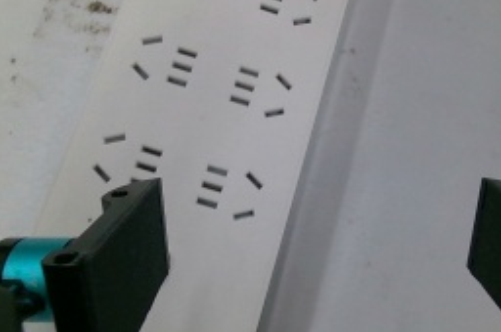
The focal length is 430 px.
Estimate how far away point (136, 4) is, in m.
0.167
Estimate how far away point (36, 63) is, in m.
0.187
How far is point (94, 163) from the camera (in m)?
0.154
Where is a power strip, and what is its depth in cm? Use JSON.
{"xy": [200, 116], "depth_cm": 16.2}
